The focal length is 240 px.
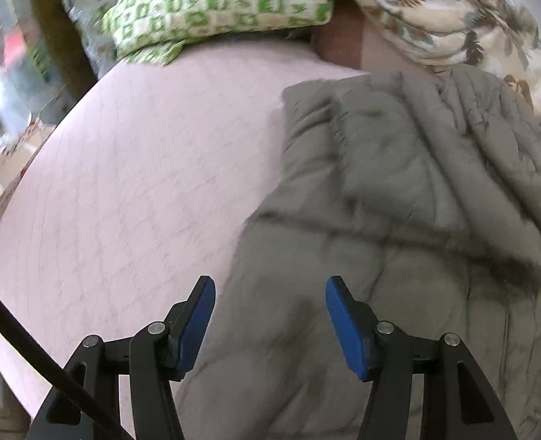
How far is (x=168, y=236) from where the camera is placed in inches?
8.01

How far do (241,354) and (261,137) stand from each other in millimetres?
223

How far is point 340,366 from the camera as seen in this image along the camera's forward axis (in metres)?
0.124

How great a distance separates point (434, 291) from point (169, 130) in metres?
0.336

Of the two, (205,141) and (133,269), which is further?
(205,141)

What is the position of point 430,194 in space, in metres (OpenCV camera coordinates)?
(0.115, -0.018, 0.143)

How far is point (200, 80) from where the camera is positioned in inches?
13.39

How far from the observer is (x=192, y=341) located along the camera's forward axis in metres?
0.077

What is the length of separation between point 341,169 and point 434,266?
0.348 ft

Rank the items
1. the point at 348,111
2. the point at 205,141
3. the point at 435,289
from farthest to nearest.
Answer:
the point at 205,141
the point at 348,111
the point at 435,289

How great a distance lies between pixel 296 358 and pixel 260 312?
38mm

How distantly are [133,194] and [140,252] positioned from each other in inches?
2.90

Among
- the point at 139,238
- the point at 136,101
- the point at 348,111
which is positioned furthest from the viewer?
the point at 136,101

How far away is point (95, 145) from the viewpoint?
11.18 inches

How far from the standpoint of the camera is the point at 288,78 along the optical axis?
338 millimetres

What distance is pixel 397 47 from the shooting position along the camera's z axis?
0.320 meters

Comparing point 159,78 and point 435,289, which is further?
point 159,78

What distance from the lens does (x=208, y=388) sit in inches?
4.68

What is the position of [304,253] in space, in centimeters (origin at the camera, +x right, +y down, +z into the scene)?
(2.3, 2.3, 16.2)

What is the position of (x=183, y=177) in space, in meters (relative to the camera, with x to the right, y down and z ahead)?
(-0.091, -0.045, 0.238)

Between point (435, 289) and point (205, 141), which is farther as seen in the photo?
point (205, 141)

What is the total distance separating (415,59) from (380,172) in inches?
15.38

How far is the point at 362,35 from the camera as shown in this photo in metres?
0.338
